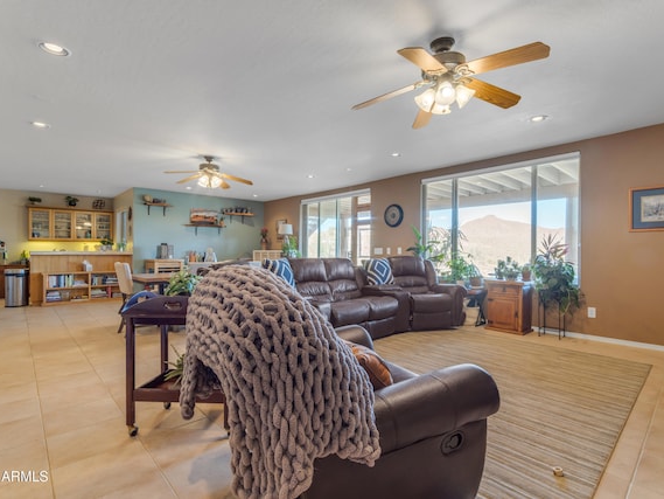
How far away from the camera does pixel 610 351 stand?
12.0 ft

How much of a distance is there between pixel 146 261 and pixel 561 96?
8.21 m

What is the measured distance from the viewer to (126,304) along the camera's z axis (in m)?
4.47

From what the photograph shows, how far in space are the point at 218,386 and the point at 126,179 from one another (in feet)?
22.9

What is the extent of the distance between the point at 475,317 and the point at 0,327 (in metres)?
6.89

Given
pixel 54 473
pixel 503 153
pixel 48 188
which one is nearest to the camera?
pixel 54 473

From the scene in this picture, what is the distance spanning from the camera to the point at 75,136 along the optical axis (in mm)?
4323

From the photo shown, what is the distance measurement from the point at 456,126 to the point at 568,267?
2.31 meters

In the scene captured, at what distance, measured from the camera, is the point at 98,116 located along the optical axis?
3673 millimetres

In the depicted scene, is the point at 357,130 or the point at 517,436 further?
the point at 357,130

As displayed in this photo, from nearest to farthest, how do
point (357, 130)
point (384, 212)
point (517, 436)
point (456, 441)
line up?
point (456, 441), point (517, 436), point (357, 130), point (384, 212)

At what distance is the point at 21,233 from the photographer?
27.5 feet

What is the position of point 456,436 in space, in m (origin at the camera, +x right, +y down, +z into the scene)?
(0.47, 0.69, 1.26)

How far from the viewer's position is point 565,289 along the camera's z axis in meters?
4.20

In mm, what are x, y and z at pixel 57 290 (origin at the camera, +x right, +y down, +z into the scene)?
(-5412, 807, 6828)

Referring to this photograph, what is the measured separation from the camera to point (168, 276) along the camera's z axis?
492 centimetres

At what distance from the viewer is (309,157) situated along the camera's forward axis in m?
5.23

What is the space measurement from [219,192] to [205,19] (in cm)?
678

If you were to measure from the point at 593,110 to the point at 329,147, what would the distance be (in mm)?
2999

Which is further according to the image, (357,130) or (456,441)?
(357,130)

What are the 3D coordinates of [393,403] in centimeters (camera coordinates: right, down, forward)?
(20, 49, 109)

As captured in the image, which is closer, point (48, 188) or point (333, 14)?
point (333, 14)

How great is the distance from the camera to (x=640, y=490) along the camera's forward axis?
1.54 metres
